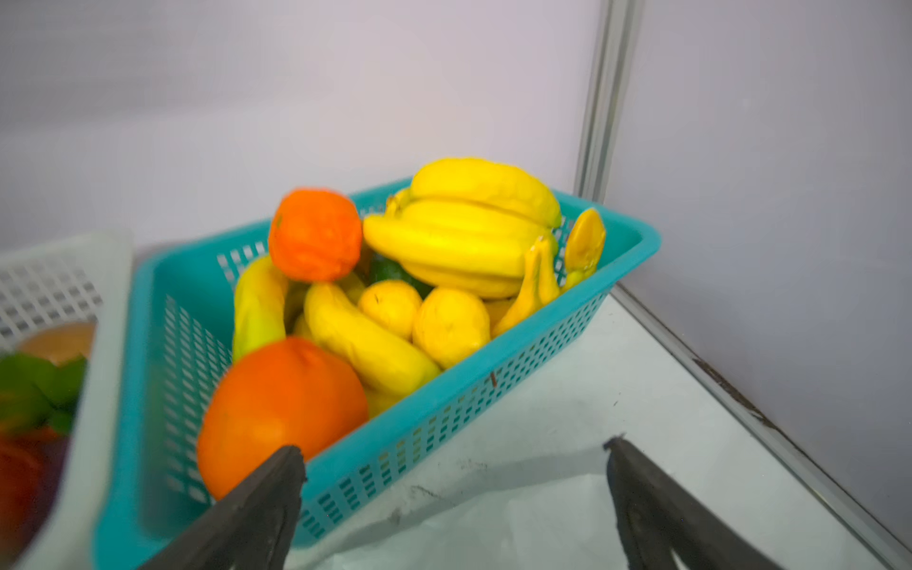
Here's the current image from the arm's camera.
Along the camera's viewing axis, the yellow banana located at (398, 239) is 0.226 m out.
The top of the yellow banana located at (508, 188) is 0.153 m above the work surface.
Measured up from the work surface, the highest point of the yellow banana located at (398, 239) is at 0.125 m.
